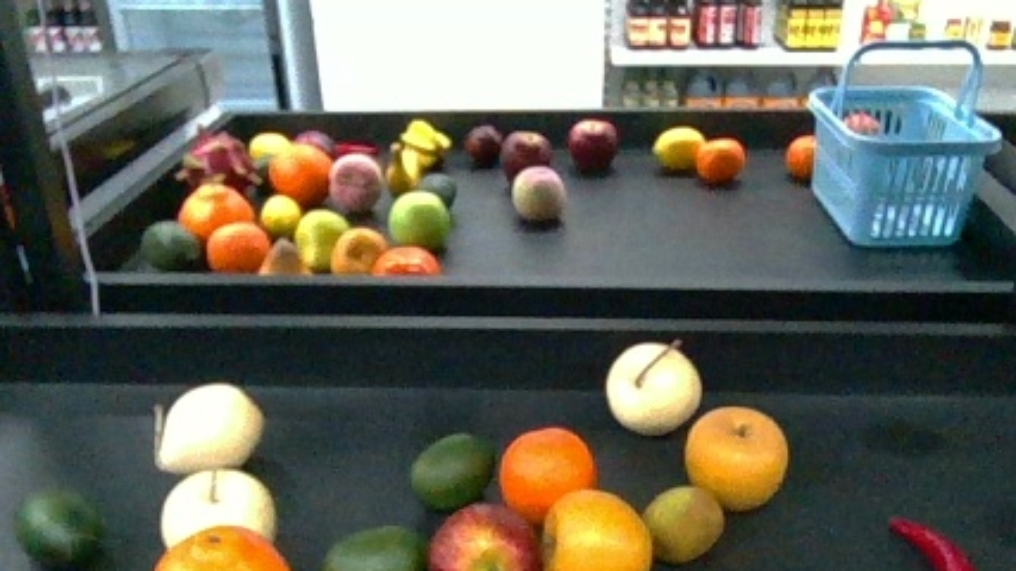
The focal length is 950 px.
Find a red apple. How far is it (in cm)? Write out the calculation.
Pixel: (481, 557)
Edges: (429, 559), (538, 559)
Span in pixels = 538 − 429 = 109 px
Physical span ≈ 7.9 cm
Distance from the camera = focal length × physical span / span in pixels = 950 × 7.9 / 109 = 68.9 cm
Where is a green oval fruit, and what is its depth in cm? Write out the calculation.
Pixel: (374, 565)
Edges: (322, 567), (424, 567)
Span in pixels = 424 − 322 = 102 px
Physical span ≈ 7.5 cm
Distance from the camera = focal length × physical span / span in pixels = 950 × 7.5 / 102 = 69.9 cm
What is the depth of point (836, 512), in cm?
79.8
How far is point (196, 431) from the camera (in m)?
0.825
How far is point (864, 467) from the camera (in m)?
0.852
